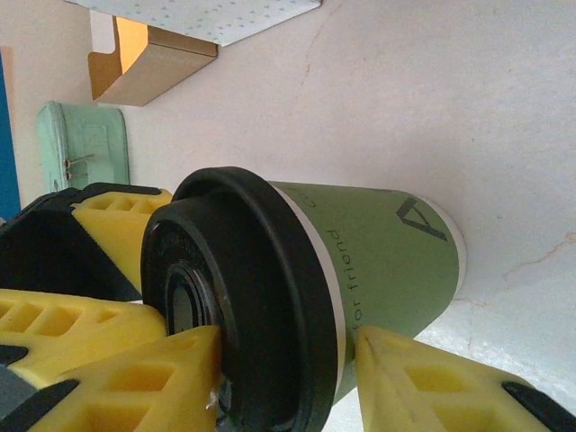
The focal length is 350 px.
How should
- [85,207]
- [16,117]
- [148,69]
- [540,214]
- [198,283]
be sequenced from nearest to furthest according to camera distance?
1. [198,283]
2. [540,214]
3. [85,207]
4. [148,69]
5. [16,117]

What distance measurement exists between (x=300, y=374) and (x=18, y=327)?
8.9 centimetres

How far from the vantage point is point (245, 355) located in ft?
0.253

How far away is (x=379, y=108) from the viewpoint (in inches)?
7.23

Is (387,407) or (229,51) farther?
(229,51)

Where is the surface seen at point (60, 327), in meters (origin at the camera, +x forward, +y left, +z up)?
(0.110, 0.071, -0.035)

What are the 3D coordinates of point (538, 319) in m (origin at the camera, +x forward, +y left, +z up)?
(0.138, -0.099, -0.040)

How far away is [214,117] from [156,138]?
0.495 feet

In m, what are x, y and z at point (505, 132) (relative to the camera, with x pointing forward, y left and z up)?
(0.140, -0.087, 0.033)

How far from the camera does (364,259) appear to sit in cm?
10.0

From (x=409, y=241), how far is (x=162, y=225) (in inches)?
3.15

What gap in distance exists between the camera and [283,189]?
0.102 m

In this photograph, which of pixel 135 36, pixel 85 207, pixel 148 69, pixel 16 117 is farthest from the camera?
pixel 16 117

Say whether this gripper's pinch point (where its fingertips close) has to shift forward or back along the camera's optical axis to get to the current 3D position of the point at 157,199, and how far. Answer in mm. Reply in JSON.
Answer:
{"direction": "forward", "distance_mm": 69}

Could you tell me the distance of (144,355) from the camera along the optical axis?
0.073 metres

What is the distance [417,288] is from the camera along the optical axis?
0.384ft

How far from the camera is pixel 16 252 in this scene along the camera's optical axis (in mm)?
147

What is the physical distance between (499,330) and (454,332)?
0.021 meters

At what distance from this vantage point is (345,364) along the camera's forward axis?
8.9 centimetres

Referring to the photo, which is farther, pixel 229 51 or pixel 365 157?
pixel 229 51

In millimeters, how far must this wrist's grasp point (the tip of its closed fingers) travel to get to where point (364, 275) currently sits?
27

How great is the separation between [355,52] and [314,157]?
64mm

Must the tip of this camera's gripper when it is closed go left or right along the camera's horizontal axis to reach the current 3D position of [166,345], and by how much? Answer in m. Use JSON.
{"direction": "left", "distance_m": 0.028}

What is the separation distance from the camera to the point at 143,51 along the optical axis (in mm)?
273

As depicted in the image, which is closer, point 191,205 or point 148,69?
point 191,205

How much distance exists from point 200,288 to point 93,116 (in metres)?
0.500

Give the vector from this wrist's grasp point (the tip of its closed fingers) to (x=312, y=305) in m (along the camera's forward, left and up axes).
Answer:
(-0.014, -0.005, 0.013)
